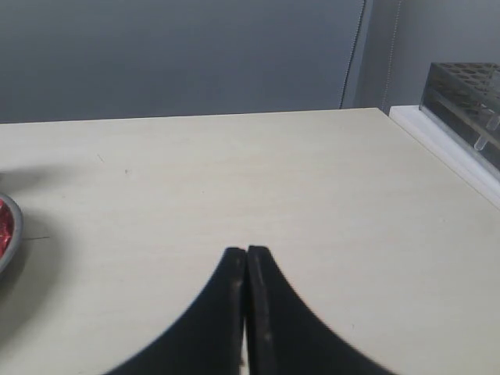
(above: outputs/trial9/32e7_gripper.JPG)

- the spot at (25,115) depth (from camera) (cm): 91.5
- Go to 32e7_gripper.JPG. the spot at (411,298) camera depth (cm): 35.1
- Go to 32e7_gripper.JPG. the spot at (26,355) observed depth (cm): 29.6
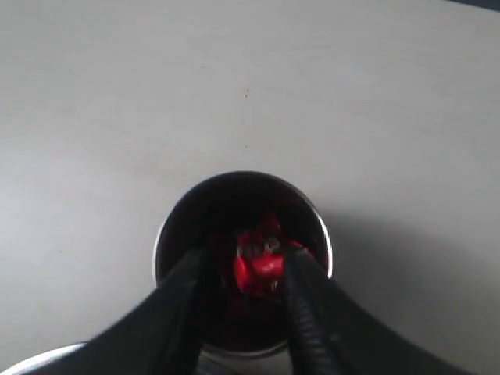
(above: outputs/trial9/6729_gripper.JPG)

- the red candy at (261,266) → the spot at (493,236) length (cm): 12.6
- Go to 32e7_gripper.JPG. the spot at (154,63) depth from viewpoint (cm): 90.0
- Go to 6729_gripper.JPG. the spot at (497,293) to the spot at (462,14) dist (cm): 16.3
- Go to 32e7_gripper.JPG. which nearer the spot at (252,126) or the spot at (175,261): spot at (175,261)
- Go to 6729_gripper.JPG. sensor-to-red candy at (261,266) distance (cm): 16.2
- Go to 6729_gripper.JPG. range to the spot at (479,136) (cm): 21.6
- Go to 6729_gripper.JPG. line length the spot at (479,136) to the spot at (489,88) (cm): 3.1
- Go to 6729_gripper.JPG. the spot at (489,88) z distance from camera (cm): 22.3
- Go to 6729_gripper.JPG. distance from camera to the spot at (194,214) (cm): 16.0
